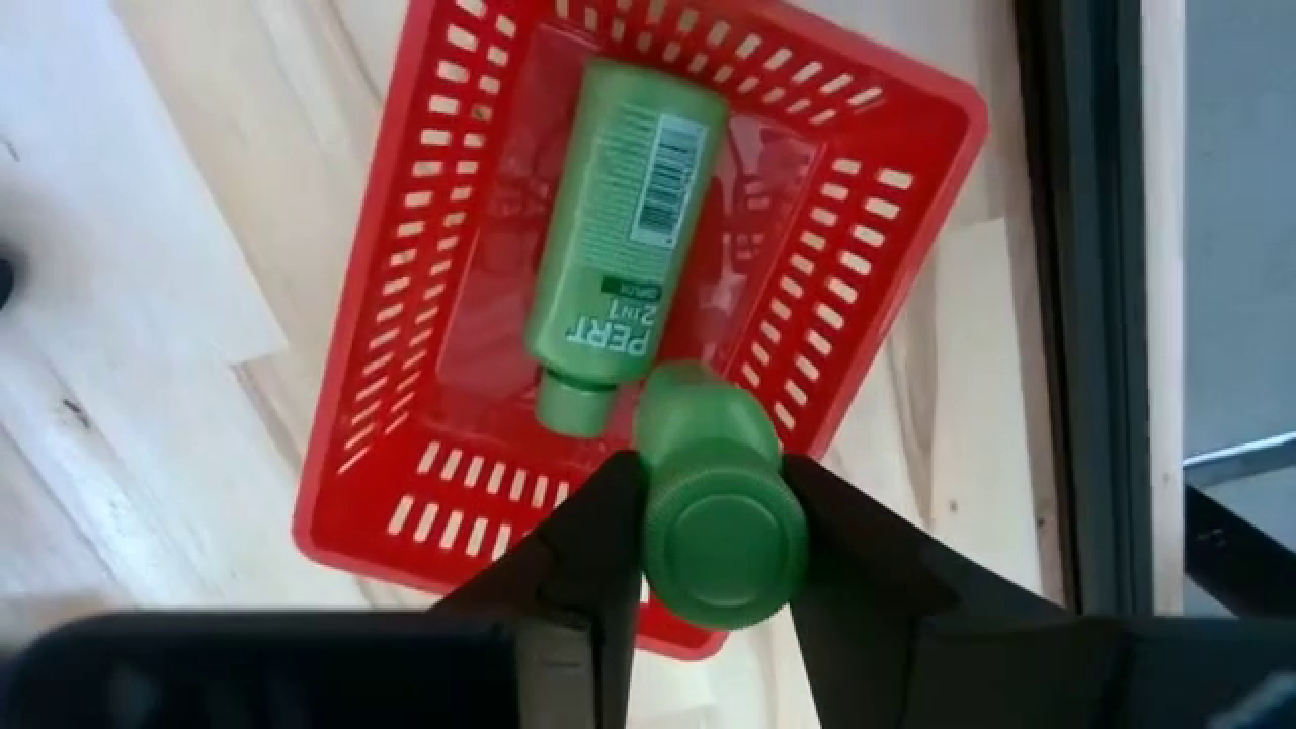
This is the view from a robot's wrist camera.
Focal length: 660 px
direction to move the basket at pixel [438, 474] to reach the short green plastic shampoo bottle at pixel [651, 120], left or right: right
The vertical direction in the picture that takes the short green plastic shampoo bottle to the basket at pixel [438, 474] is down.
